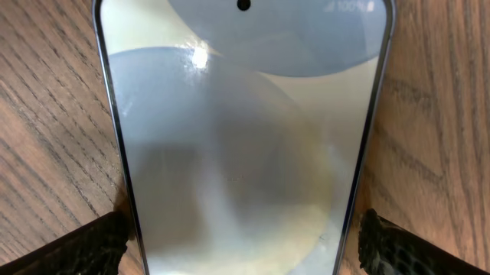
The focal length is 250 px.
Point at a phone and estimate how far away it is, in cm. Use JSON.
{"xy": [243, 77], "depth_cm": 6.8}
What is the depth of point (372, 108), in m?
0.078
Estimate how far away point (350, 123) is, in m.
0.077
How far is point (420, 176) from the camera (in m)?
0.093
